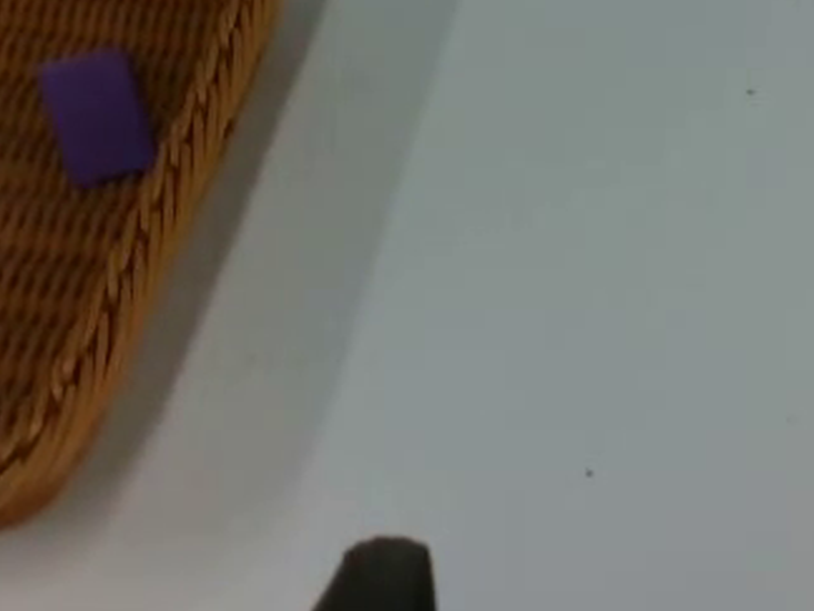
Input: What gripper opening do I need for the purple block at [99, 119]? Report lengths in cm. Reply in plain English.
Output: 3.0 centimetres wide.
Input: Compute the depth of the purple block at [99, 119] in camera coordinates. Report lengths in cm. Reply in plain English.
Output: 51.1 centimetres, roughly.
